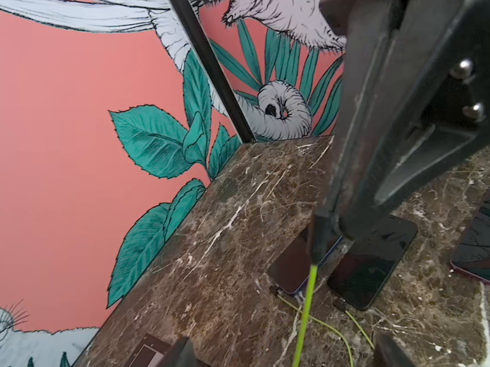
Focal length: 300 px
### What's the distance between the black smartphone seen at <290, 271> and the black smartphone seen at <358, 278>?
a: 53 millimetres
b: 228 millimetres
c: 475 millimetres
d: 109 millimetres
d

